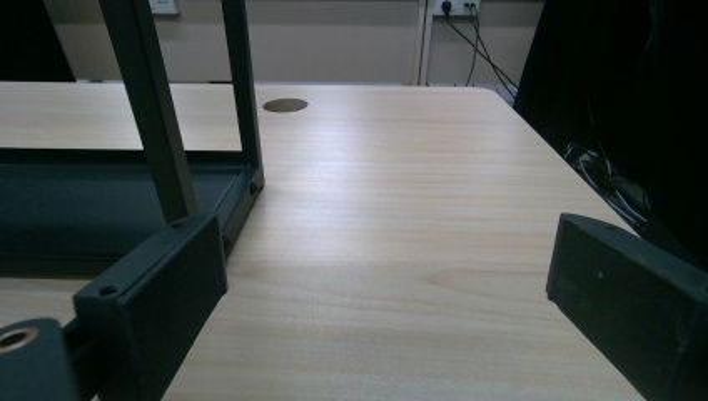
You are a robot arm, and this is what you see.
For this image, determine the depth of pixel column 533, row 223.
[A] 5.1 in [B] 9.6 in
[B]

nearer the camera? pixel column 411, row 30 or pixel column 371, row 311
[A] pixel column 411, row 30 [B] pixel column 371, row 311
[B]

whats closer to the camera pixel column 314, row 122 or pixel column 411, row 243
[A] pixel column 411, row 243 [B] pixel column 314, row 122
[A]

